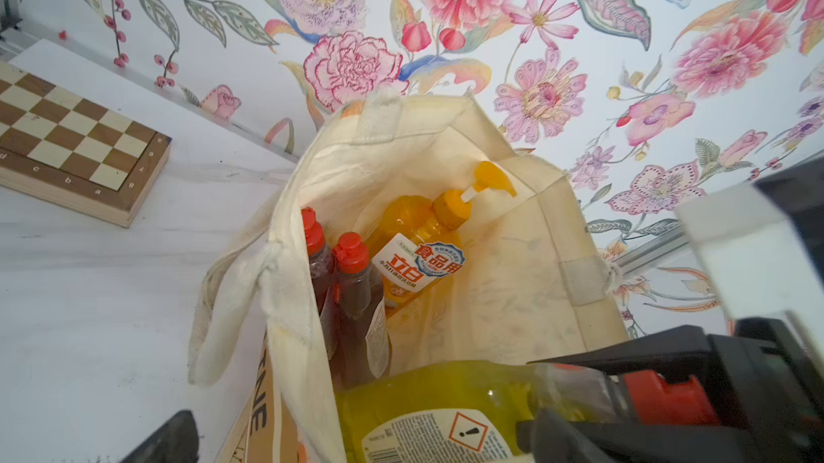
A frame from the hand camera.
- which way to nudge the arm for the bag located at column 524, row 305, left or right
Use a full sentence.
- The lateral correction needed for the bag is to the right.
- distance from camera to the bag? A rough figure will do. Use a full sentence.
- From the lens, the bag is about 31cm away.
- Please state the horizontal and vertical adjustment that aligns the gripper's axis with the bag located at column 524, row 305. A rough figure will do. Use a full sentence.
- To line the gripper up with the bag located at column 524, row 305 in its own frame, it should move 15cm to the right and 11cm down.
